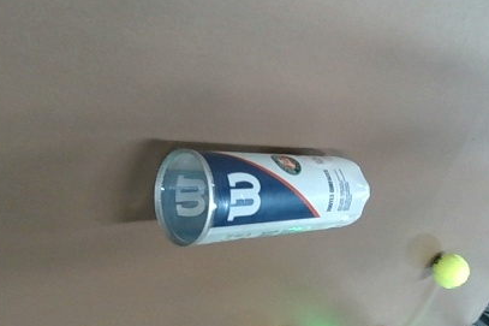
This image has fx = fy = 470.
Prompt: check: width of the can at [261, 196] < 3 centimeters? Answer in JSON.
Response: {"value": false}

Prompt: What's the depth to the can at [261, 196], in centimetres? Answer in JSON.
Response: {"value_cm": 36.8}

